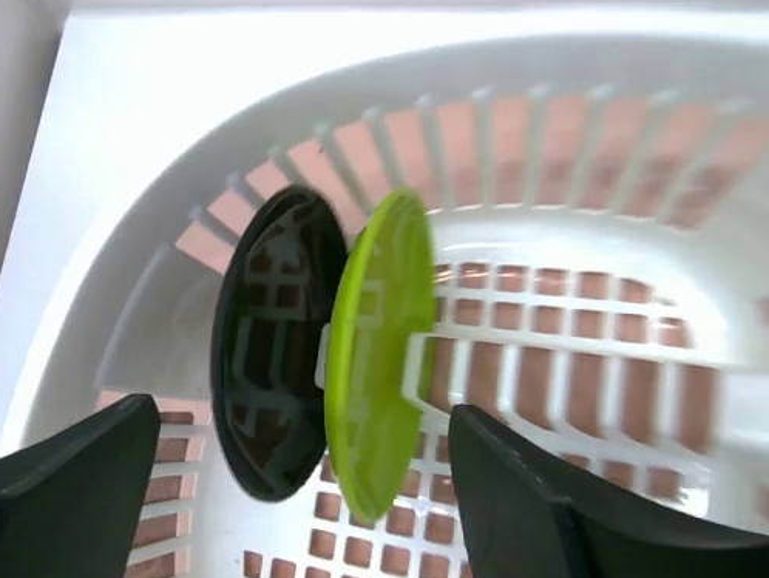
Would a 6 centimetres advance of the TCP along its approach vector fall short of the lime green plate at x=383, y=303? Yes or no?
Yes.

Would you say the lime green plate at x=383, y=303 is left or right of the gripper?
Right.

